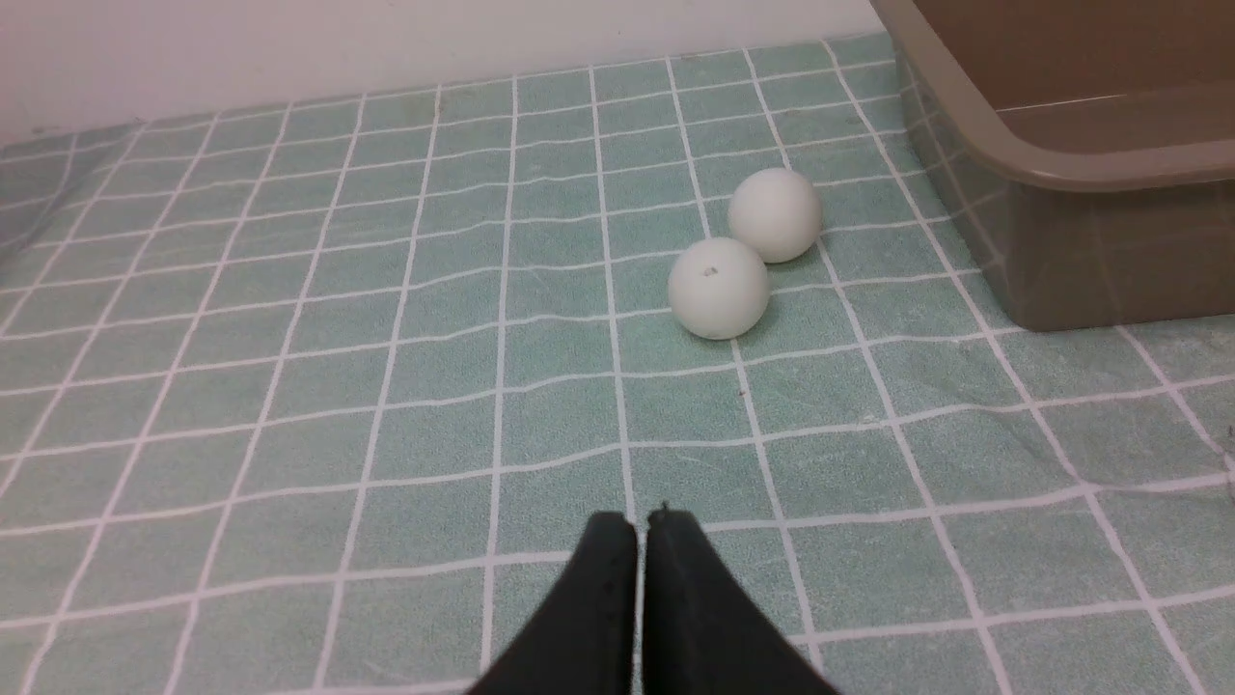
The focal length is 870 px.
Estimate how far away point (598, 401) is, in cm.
32.8
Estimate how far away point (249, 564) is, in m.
0.290
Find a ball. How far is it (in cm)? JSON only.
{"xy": [718, 276], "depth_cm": 32.3}
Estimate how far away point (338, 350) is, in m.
0.369
